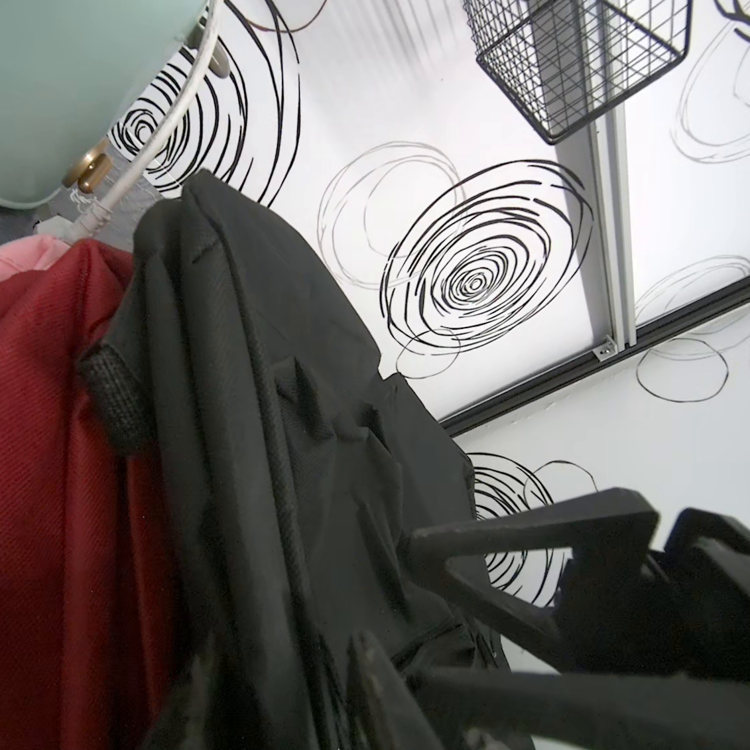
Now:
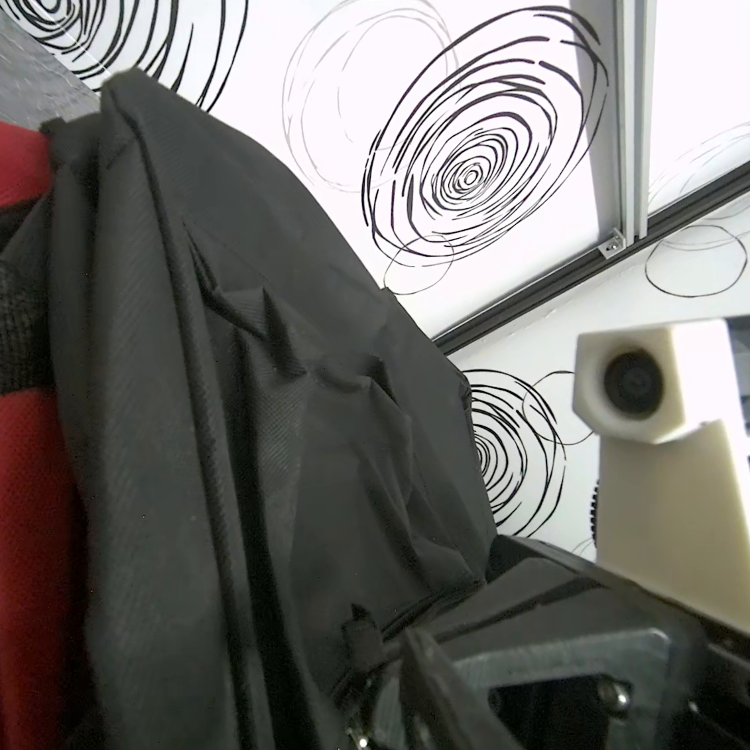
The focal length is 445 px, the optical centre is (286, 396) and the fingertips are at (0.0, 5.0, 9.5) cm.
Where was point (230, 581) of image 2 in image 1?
[299, 590]
